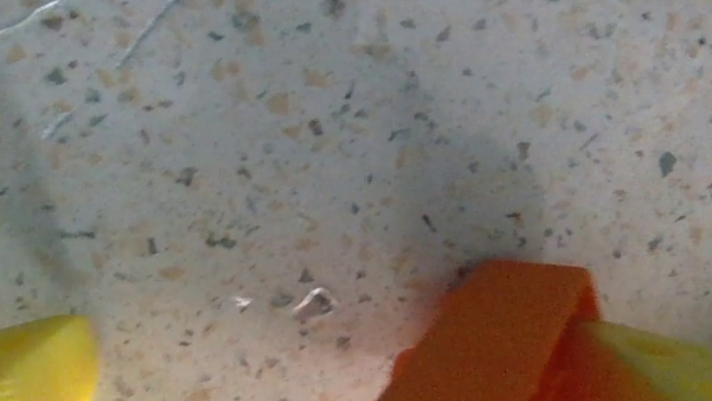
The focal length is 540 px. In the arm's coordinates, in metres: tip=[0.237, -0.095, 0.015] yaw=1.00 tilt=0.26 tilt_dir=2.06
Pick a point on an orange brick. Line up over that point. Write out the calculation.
Orange brick: pixel (484, 371)
Where the gripper would land: (324, 346)
Gap right in the picture ≈ 0.021 m
Gap up in the picture ≈ 0.006 m (measured parallel to the ground, though from here the point appears below the landing spot)
Picture right, in the arm's axes = (cos(yaw), sin(yaw)) = (cos(1.00), sin(1.00)) = (0.540, 0.841)
Picture up, in the arm's axes = (-sin(yaw), cos(yaw)) = (-0.841, 0.540)
Move = gap right × picture right + gap up × picture up = 0.021 × (0.540, 0.841) + 0.006 × (-0.841, 0.540) = (0.006, 0.021) m
Target = tip + move = (0.237, -0.095) + (0.006, 0.021) = (0.243, -0.074) m
Distance to move = √(0.006² + 0.021²) = 0.022 m
Already lined up (within 0.02 m)? 0.022 ≥ 0.02, so no
